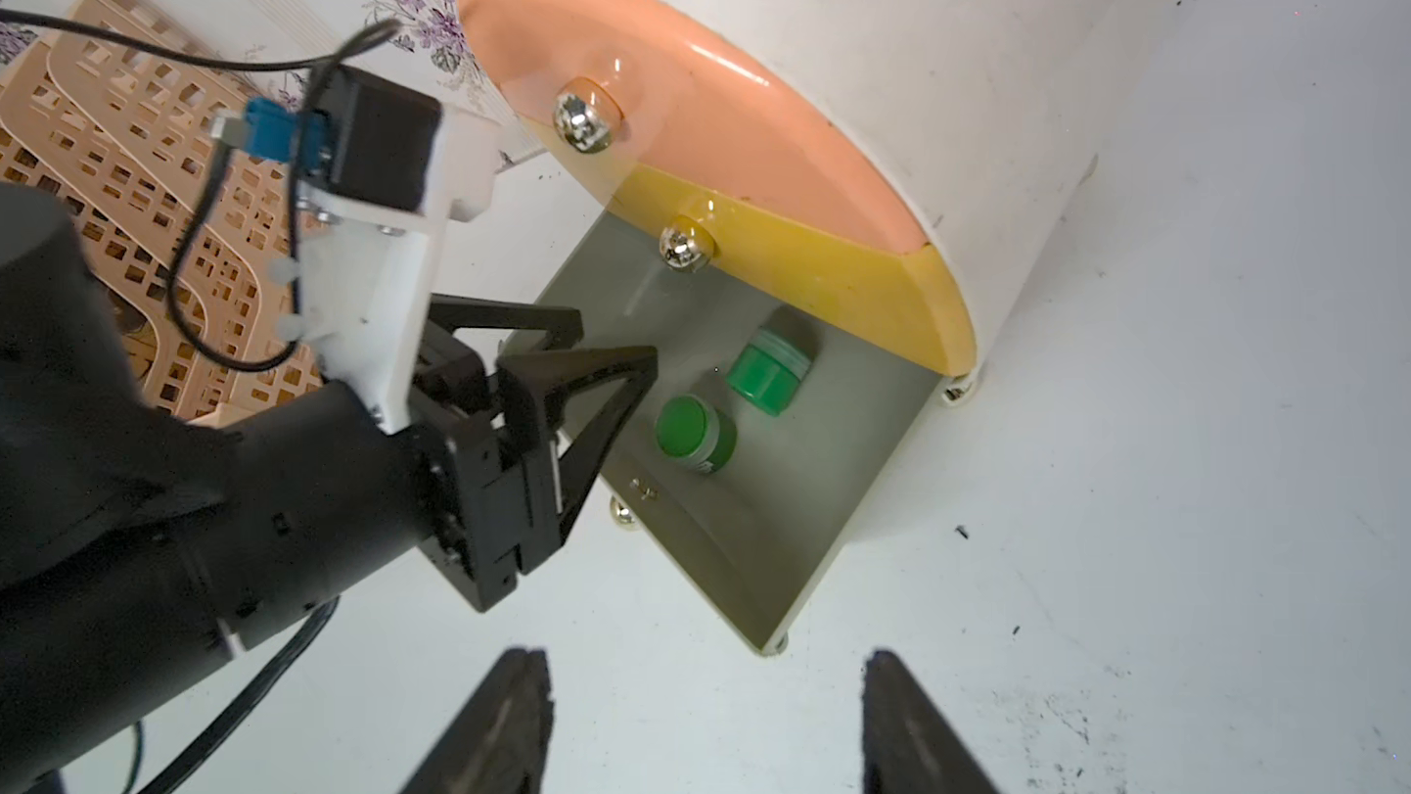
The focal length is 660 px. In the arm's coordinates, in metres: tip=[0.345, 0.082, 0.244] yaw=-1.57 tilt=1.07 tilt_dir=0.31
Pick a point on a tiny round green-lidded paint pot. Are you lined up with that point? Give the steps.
Tiny round green-lidded paint pot: at (694, 429)
Going straight down, the gripper lands at: (965, 709)
Gap right in the picture ≈ -0.102 m
Gap up in the picture ≈ 0.116 m
Picture right, in the arm's axes = (cos(yaw), sin(yaw)) = (cos(-1.57), sin(-1.57)) = (0.001, -1.000)
Picture up, in the arm's axes = (-sin(yaw), cos(yaw)) = (1.000, 0.001)
Move = gap right × picture right + gap up × picture up = -0.102 × (0.001, -1.000) + 0.116 × (1.000, 0.001) = (0.116, 0.102) m
Target = tip + move = (0.345, 0.082) + (0.116, 0.102) = (0.461, 0.184) m
Distance to move = √(0.116² + 0.102²) = 0.154 m
Lined up (within 0.02 m)? 0.154 ≥ 0.02, so no
